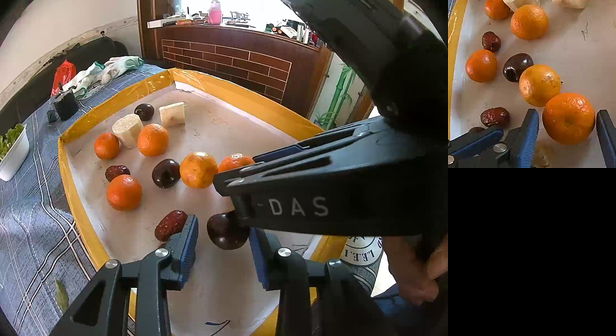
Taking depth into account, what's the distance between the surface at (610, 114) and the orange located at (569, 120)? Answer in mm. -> 41
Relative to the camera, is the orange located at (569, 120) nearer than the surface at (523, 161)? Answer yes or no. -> no
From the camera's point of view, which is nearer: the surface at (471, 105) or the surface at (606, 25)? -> surface at (606, 25)
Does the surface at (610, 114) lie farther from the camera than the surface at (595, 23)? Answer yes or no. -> no
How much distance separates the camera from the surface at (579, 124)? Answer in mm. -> 109
